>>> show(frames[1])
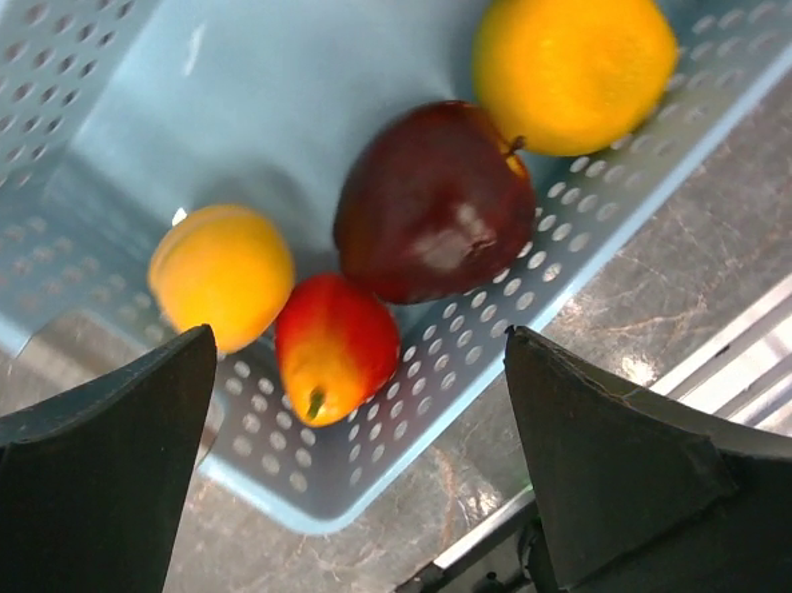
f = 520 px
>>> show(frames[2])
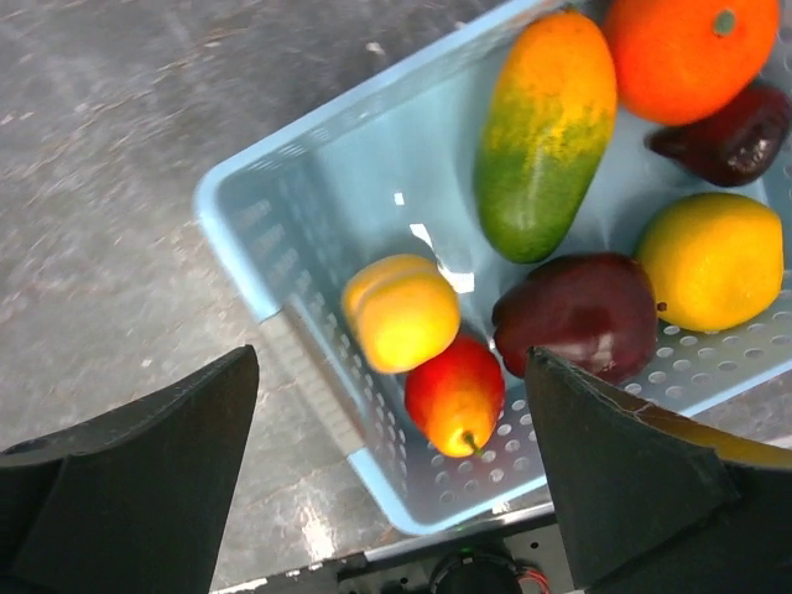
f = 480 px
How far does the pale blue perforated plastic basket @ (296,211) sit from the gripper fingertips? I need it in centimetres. ~15.6 centimetres
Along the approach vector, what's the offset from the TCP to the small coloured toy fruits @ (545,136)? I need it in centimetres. ~11.3 centimetres
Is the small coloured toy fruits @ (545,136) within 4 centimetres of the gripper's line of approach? No
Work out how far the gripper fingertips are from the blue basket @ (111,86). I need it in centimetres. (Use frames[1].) ~18.3 centimetres
